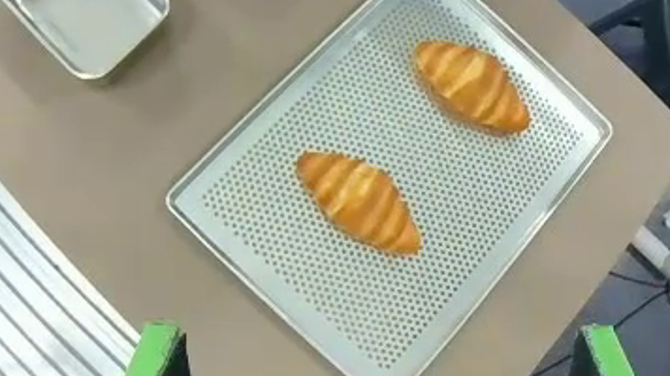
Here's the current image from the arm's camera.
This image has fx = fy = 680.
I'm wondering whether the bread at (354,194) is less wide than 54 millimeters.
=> Nope
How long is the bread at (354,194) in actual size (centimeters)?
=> 13.8 centimeters
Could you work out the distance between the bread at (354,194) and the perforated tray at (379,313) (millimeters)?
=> 126 millimeters
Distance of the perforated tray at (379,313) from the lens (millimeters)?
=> 673 millimeters
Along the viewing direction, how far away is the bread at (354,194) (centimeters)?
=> 65.1 centimeters
